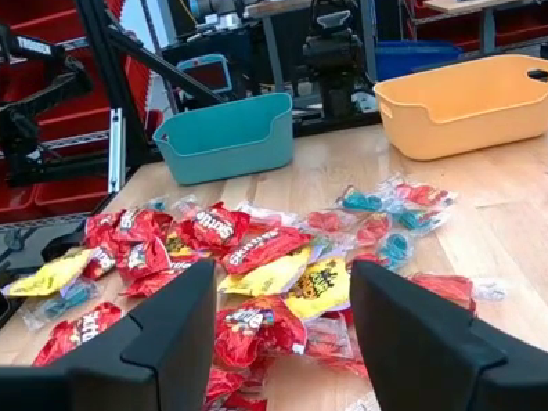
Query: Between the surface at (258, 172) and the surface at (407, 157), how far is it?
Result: approx. 204 mm
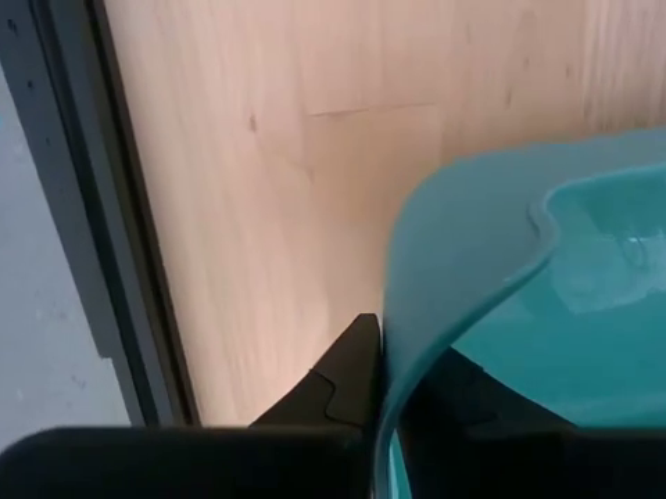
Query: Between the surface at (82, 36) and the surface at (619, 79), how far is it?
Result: approx. 176 mm
